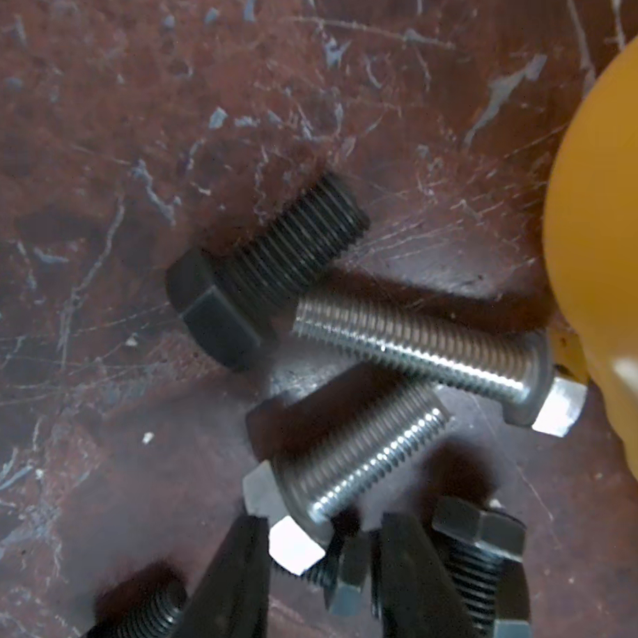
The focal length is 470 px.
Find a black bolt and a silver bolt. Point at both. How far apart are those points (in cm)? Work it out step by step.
Black bolt: at (227, 294), depth ~ 8.7 cm
Silver bolt: at (496, 367), depth ~ 10.3 cm
Offset in the image plane ~ 5.8 cm
Depth offset = 10.3 - 8.7 = 1.6 cm
Straight-line distance = sqrt(offset in the image plane**2 + depth offset**2) = sqrt(5.8**2 + 1.6**2) = 6.0 cm
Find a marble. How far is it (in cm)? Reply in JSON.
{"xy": [9, 74], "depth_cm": 9.4}
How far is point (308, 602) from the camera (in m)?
0.14
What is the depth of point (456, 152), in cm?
10.3
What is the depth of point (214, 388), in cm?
11.8
